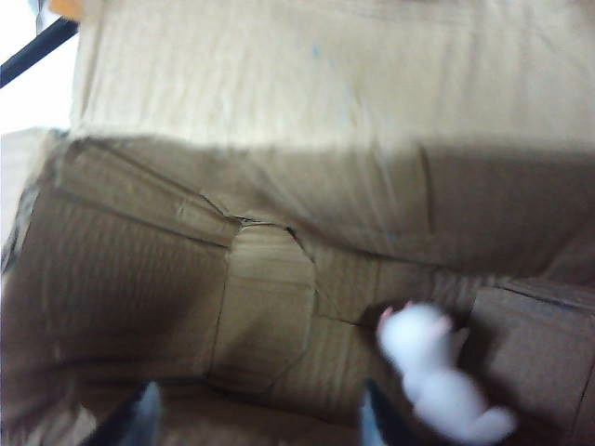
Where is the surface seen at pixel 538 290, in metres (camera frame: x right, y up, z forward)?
(0.106, -0.031, 0.191)

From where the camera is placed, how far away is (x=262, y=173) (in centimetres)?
13.5

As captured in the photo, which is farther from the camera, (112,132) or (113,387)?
(113,387)

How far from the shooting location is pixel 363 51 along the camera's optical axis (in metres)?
0.116

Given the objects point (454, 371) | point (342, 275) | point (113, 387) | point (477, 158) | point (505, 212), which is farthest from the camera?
point (342, 275)

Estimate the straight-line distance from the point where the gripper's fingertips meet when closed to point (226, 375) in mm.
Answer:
152

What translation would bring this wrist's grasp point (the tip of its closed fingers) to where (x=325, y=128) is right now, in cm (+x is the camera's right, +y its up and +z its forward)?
(1.5, 6.2, 1.8)

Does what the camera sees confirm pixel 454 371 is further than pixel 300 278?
No

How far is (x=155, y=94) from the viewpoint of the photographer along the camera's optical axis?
132mm

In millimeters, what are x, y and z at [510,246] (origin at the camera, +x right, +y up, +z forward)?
(74, -9, 151)

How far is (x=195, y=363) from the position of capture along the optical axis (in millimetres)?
229

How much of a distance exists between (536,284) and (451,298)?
38mm

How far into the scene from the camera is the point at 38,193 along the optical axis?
13.7 centimetres

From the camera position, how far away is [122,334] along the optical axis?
17.7 centimetres

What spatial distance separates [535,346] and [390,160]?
137 millimetres

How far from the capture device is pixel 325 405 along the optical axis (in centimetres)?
21.9

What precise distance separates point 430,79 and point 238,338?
179mm

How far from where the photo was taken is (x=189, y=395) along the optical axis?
20.6cm

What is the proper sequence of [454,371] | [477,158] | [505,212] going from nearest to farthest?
[477,158] < [505,212] < [454,371]

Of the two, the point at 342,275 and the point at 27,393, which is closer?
the point at 27,393

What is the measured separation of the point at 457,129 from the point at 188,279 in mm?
156

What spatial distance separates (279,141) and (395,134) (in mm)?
32

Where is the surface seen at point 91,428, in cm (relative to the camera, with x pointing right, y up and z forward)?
(-6.7, -6.6, 13.4)

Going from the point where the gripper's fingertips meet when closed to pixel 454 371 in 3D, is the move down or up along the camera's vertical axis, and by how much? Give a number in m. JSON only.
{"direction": "down", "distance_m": 0.031}

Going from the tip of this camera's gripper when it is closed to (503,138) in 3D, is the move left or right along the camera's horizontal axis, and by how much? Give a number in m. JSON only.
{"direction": "right", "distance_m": 0.055}

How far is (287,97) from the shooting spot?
0.120 meters
